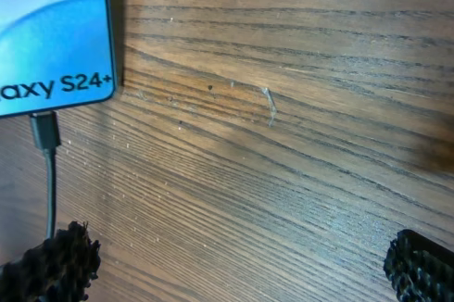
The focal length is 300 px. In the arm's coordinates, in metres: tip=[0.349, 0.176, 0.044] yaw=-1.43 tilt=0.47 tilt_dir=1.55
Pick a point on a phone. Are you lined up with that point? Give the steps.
Phone: pixel (34, 45)
Where the gripper would land: (300, 174)
Gap right in the image ≈ -0.133 m
Gap up in the image ≈ 0.055 m
Image right, in the arm's axes = (cos(yaw), sin(yaw)) = (cos(-1.43), sin(-1.43)) = (0.140, -0.990)
Image up, in the arm's axes = (-sin(yaw), cos(yaw)) = (0.990, 0.140)
Move = gap right * image right + gap up * image up = -0.133 * (0.140, -0.990) + 0.055 * (0.990, 0.140) = (0.036, 0.139) m
New position = tip + move = (0.349, 0.176) + (0.036, 0.139) = (0.385, 0.315) m
Length of the move = sqrt(0.036^2 + 0.139^2) = 0.144 m
Lined up (within 0.02 m)? 0.144 >= 0.02, so no
